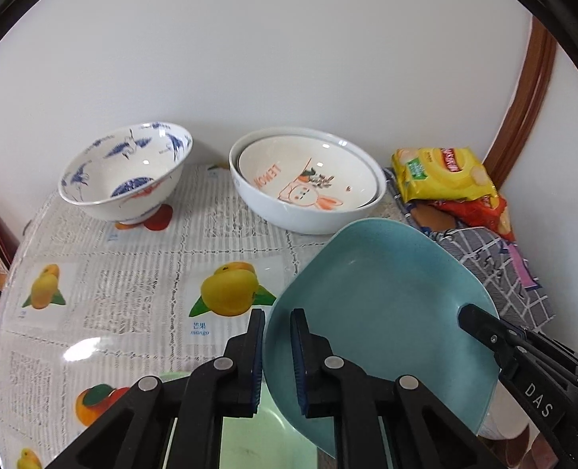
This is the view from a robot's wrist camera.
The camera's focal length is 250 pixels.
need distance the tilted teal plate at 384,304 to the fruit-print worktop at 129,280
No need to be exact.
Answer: Around 24 centimetres
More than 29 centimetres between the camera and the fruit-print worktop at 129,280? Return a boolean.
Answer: False
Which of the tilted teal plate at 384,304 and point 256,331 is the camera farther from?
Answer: The tilted teal plate at 384,304
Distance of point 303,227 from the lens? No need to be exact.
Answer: Around 26 centimetres
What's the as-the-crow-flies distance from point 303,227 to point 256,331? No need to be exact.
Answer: Around 17 centimetres
